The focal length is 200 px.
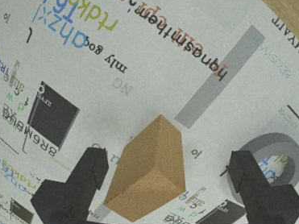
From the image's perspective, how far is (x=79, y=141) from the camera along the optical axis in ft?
0.80

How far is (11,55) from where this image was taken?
0.688ft

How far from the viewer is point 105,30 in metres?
0.19

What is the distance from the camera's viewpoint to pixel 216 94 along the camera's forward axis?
7.95 inches

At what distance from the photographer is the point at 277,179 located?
23.8cm

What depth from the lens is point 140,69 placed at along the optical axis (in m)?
0.20

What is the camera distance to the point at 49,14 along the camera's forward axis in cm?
18.6

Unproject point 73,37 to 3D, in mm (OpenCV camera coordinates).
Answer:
(-85, -80, 194)

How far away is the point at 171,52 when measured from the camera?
0.625 feet

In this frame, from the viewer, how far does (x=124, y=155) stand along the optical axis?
21.1 cm

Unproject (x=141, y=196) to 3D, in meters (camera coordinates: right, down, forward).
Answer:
(-0.007, 0.065, 0.143)

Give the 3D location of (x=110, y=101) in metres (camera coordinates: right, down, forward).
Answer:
(-0.043, -0.011, 0.218)
